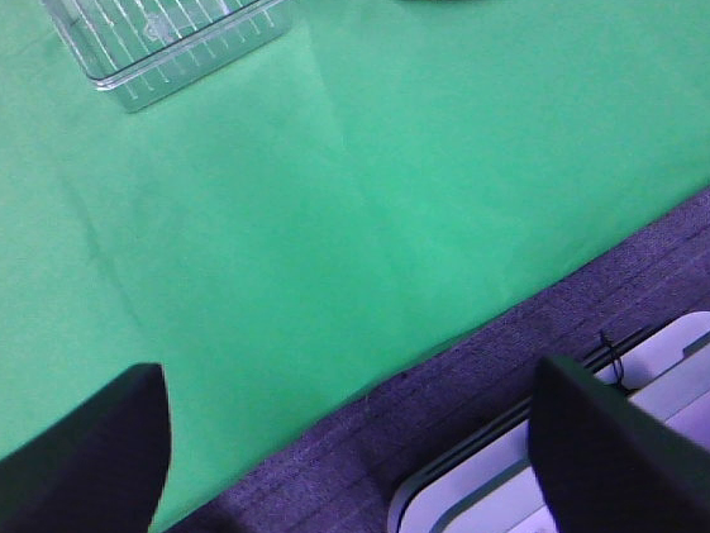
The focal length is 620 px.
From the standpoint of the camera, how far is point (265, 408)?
1.137ft

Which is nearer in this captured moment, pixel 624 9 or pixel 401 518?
pixel 624 9

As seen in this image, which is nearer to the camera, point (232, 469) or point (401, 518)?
point (232, 469)

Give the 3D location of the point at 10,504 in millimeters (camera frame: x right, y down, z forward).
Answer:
(-40, 27, 73)

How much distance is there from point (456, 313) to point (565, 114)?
0.147 metres

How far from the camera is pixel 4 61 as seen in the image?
0.383 meters

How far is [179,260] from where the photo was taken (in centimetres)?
36.2

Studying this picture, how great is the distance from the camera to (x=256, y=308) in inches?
14.10

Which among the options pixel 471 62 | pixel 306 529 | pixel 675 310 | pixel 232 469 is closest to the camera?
pixel 232 469

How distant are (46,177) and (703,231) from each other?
1086 millimetres

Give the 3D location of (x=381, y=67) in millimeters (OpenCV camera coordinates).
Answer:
(17, -128, 396)

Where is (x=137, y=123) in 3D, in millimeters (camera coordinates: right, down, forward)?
(-133, -88, 379)

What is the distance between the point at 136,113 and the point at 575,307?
34.27 inches

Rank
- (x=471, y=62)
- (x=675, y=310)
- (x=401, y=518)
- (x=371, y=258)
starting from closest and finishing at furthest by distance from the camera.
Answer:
(x=371, y=258), (x=471, y=62), (x=401, y=518), (x=675, y=310)

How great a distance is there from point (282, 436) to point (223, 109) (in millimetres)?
198

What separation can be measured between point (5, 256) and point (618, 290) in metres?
0.970

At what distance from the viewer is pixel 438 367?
1.035 metres

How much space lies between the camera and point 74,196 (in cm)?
36.7

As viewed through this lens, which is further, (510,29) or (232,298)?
(510,29)

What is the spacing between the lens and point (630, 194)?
0.391 m

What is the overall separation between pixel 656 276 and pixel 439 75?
84.2cm

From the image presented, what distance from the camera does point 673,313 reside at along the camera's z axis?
3.522 feet

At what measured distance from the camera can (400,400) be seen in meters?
1.017
